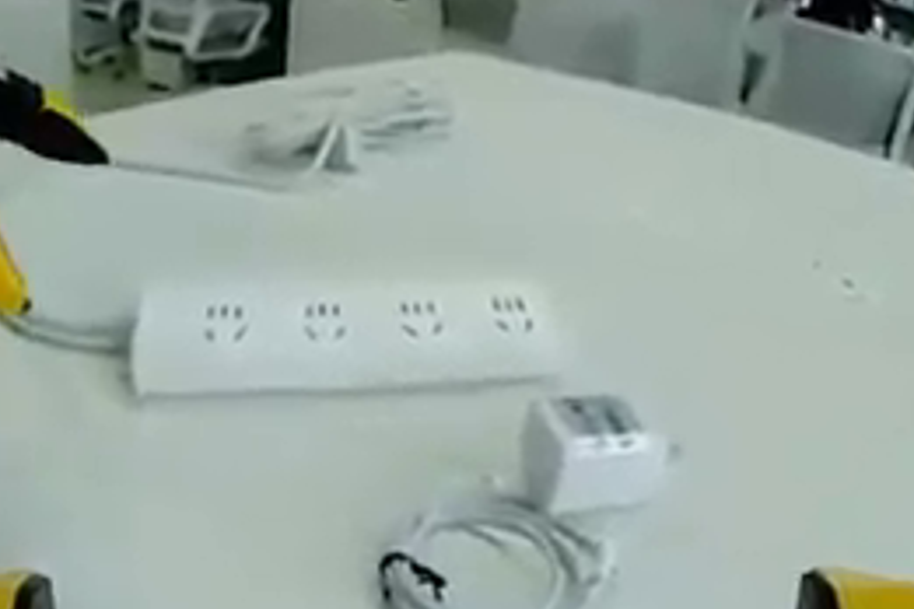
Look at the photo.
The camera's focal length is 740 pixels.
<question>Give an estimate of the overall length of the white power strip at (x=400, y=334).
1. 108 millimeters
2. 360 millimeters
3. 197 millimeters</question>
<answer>3. 197 millimeters</answer>
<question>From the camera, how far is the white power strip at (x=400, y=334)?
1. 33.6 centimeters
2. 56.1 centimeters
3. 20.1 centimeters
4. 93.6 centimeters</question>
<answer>1. 33.6 centimeters</answer>
